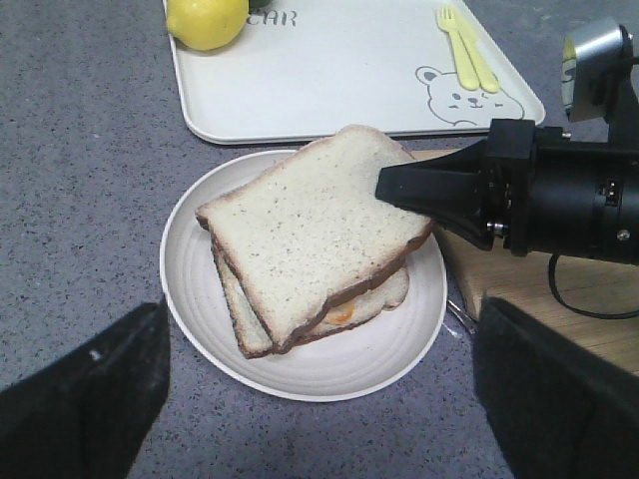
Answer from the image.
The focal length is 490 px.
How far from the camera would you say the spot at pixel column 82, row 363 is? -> It's 3.0 in away.
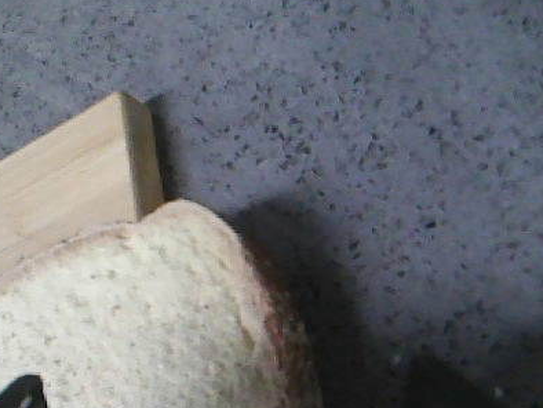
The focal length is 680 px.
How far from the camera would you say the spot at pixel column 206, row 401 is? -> It's 6.0 in away.
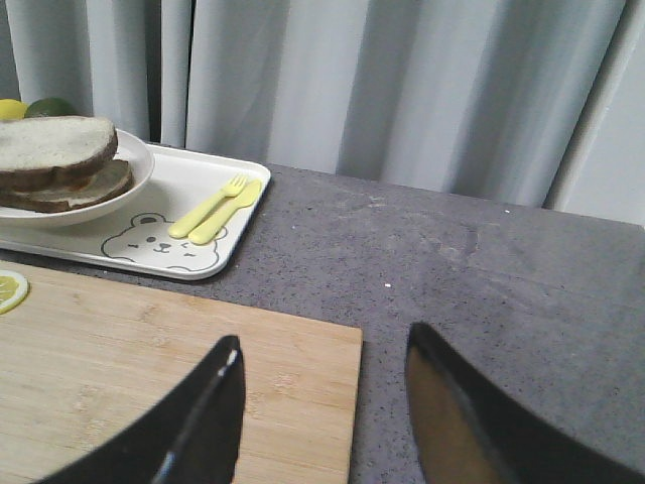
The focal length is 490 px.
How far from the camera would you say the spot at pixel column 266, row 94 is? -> It's 28.6 in away.
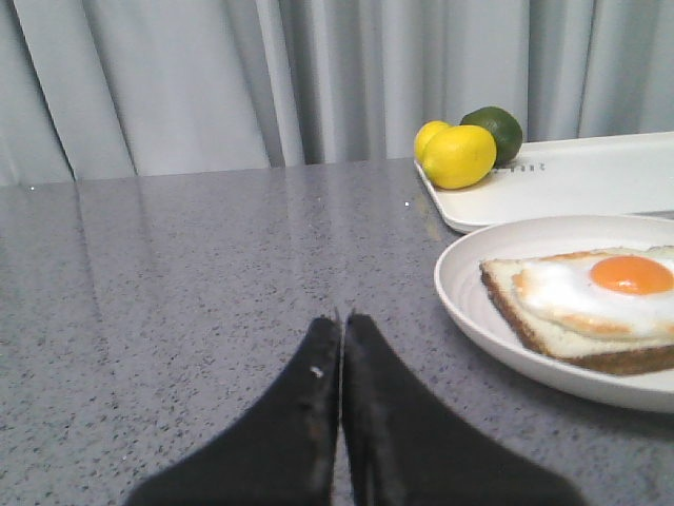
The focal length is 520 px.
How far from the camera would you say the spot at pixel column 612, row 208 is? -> It's 18.0 in away.
